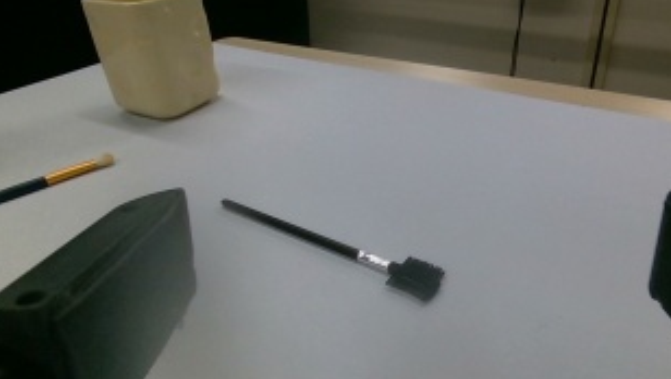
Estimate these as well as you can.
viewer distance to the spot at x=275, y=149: 15.5in
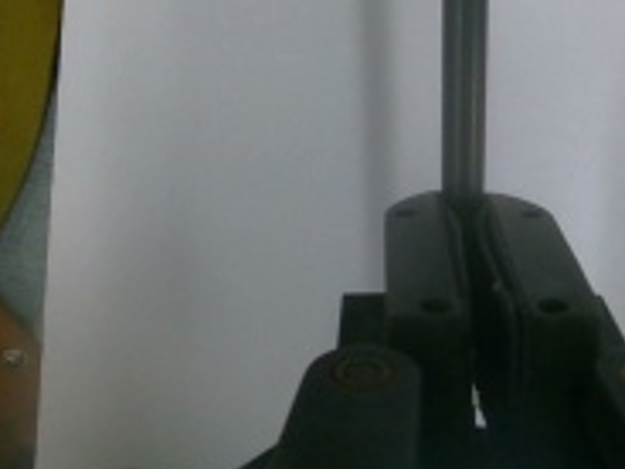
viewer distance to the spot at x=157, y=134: 6.9in
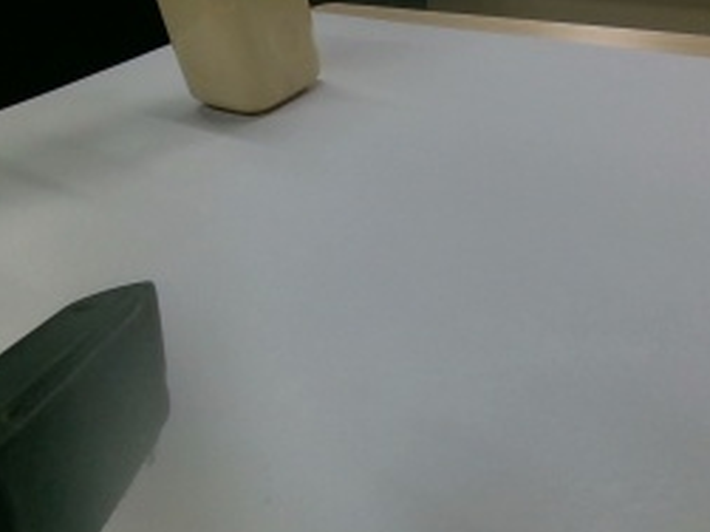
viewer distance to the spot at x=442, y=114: 15.6in
